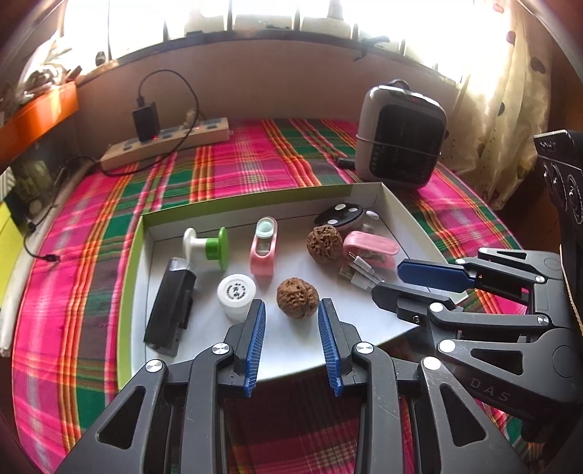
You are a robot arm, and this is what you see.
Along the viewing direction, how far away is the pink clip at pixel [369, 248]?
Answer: 17.2 cm
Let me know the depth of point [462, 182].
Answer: 34.7 cm
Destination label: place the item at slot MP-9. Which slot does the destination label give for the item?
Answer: The label gives slot MP-9.
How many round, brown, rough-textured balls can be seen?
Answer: Two
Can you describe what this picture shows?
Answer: Black robot grippers reach toward a shallow white tray of assorted small items, which sits on a colourful striped cloth in front of a window.
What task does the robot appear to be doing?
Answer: Picking up or sorting small objects
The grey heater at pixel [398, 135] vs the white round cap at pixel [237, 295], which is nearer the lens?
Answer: the white round cap
